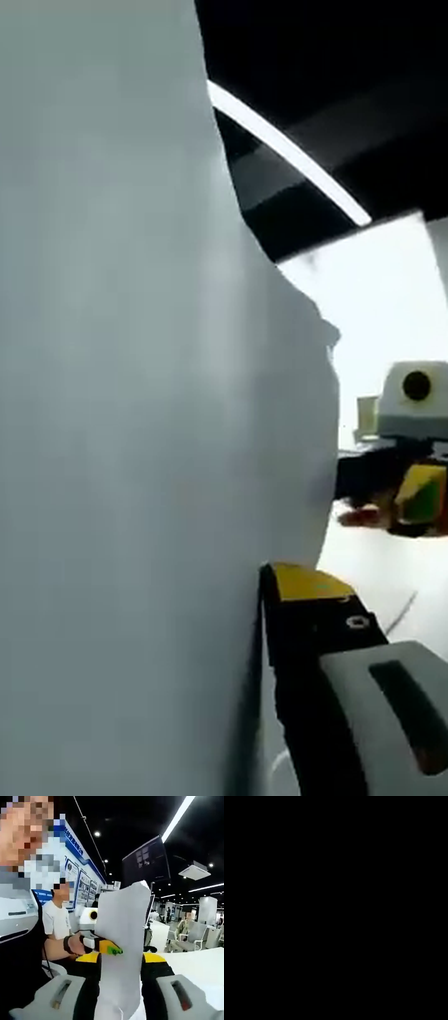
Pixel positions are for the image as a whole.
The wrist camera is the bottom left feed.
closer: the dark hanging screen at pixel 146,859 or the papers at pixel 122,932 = papers
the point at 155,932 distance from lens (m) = 1.8
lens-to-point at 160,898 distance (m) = 4.9
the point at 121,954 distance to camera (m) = 0.2
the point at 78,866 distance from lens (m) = 2.4
